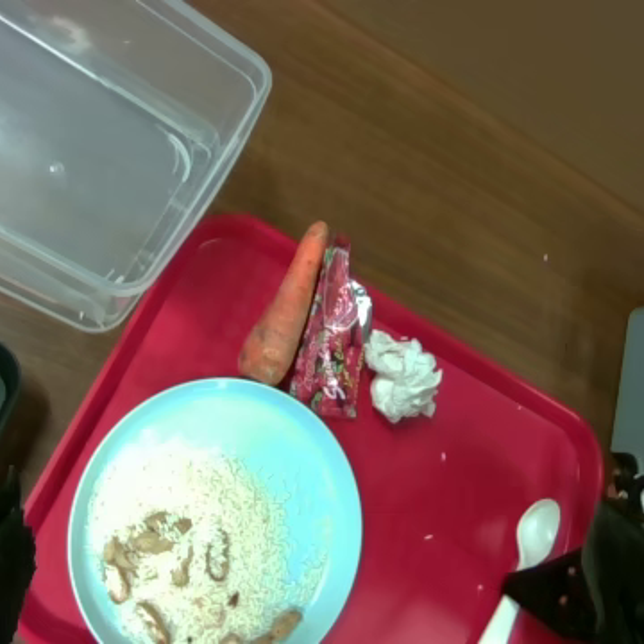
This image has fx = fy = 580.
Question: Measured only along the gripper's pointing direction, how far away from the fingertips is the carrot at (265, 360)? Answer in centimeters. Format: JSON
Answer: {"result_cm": 26.3}

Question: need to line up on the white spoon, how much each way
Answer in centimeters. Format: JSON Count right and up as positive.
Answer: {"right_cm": 18.0, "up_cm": -28.0}

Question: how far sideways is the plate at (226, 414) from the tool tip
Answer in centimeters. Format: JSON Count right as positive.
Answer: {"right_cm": -5.5}

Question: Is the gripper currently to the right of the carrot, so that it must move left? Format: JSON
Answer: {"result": true}

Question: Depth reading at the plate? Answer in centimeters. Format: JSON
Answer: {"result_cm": 38.8}

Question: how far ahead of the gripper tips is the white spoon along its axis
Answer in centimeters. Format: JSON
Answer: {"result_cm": 26.9}

